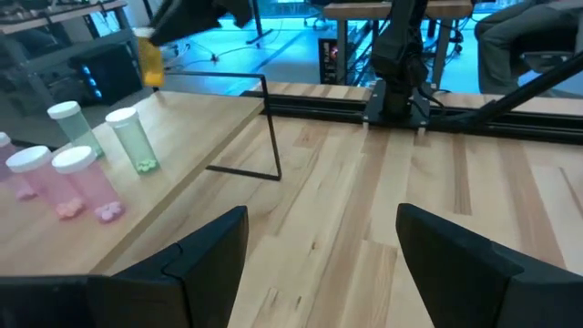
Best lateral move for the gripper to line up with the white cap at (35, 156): left.
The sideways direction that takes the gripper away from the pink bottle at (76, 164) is right.
